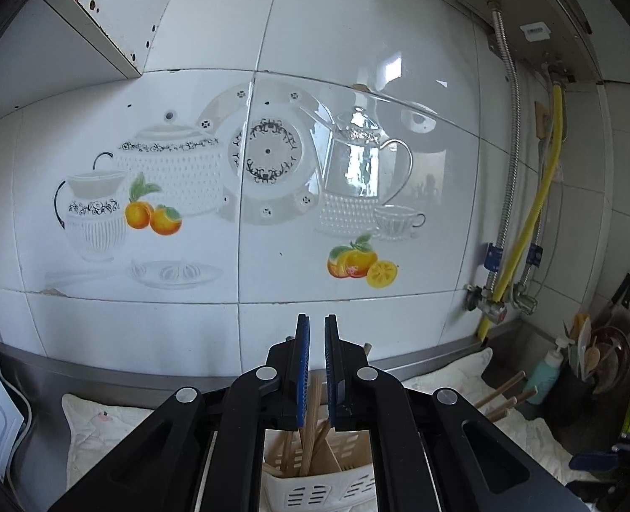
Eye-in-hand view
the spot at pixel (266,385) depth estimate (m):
0.07
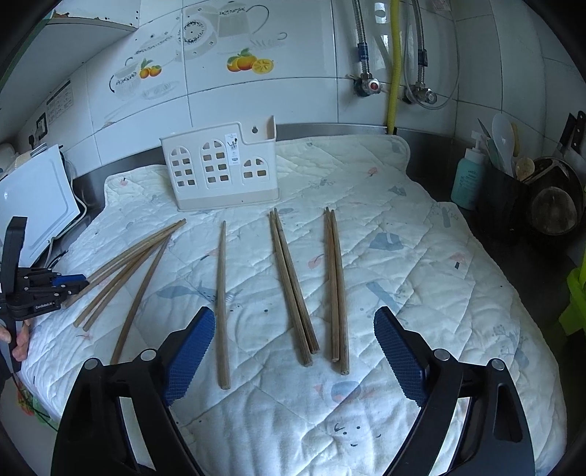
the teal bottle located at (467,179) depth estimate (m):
0.33
